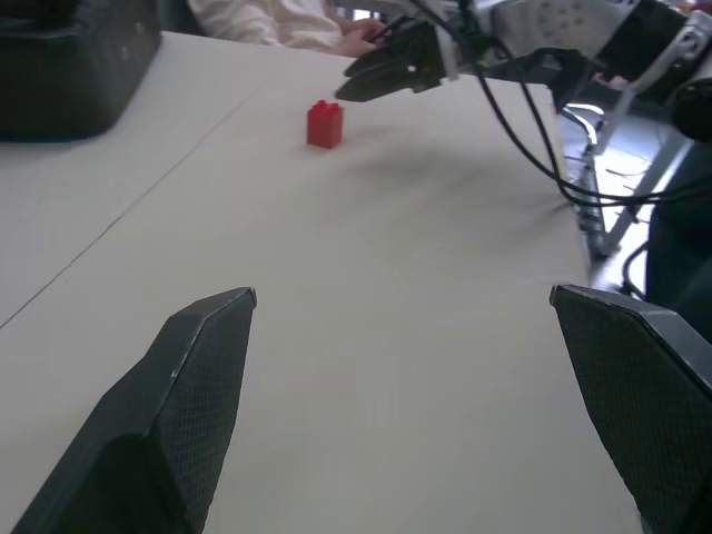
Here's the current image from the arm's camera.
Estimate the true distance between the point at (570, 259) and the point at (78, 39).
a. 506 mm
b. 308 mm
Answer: a
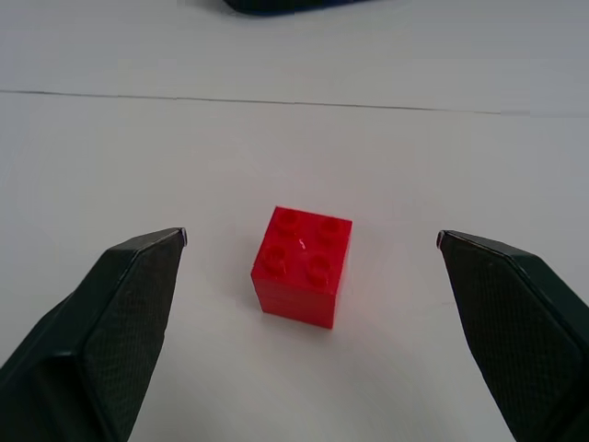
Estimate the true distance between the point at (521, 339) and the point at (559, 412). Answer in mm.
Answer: 12 mm
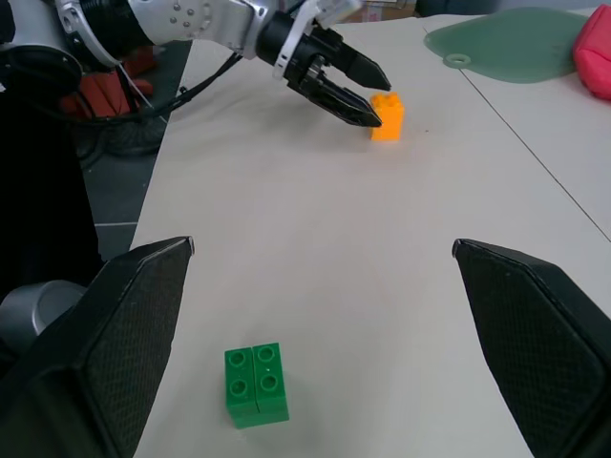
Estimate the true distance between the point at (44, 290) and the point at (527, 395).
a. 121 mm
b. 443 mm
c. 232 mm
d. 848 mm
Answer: b
